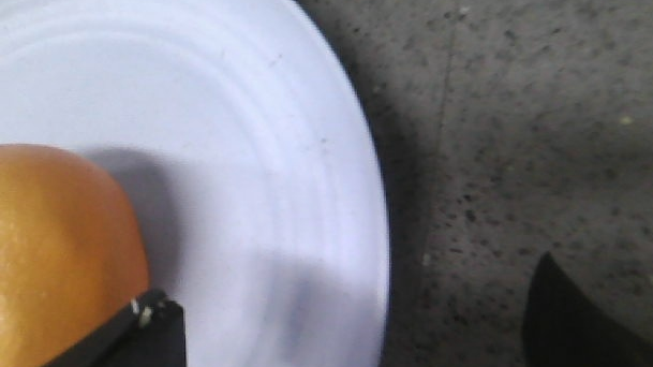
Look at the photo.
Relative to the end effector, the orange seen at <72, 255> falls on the left.
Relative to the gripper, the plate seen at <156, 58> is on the left.
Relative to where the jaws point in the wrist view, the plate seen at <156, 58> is 45 millimeters up.
